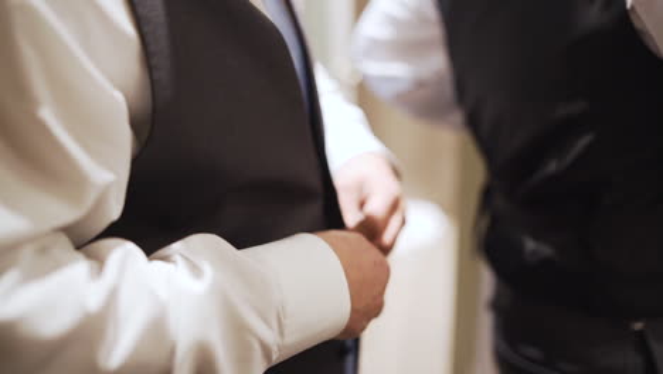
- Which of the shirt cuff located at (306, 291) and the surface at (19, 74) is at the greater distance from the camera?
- The shirt cuff located at (306, 291)
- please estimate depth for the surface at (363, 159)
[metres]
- Around 0.989 meters
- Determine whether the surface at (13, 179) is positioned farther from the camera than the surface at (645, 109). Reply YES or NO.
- NO
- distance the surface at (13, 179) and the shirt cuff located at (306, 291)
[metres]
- Around 0.261 meters
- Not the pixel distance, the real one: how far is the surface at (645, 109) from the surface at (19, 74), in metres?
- Around 0.683 meters
